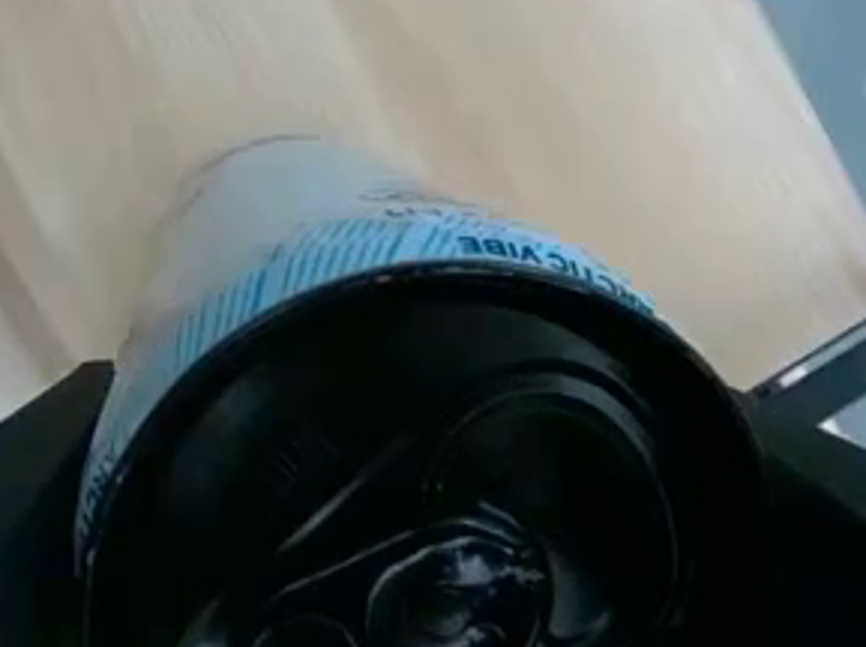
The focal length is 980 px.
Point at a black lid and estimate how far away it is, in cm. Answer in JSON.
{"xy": [430, 567], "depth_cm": 7.2}
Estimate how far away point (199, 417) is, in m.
0.071
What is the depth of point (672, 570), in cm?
7.7
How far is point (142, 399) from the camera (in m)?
0.076
